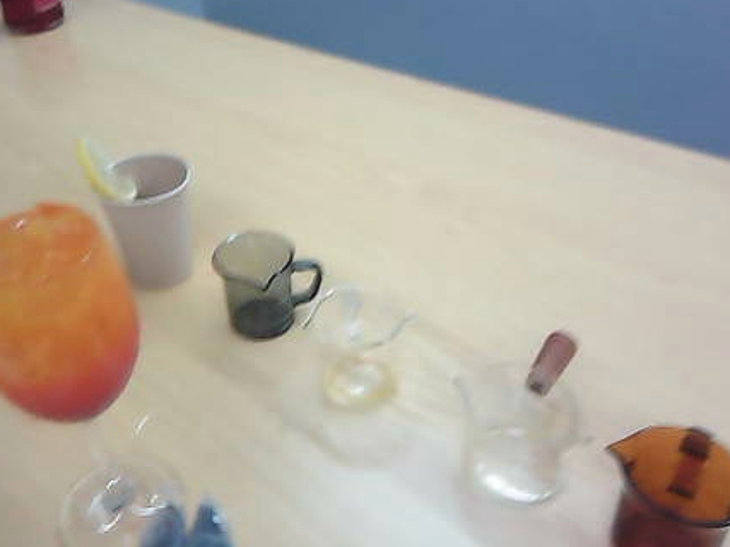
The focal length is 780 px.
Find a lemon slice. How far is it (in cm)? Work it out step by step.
Location: (120, 187)
Edge pixels: (78, 150), (131, 201)
Span in pixels = sqrt((131 - 78)**2 + (201 - 150)**2) = 74 px
True span ~ 5.6 cm
Depth = focal length * true span / span in pixels = 780 * 5.6 / 74 = 59.0 cm
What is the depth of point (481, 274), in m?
0.609
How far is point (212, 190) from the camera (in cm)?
74.7
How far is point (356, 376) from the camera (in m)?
0.533
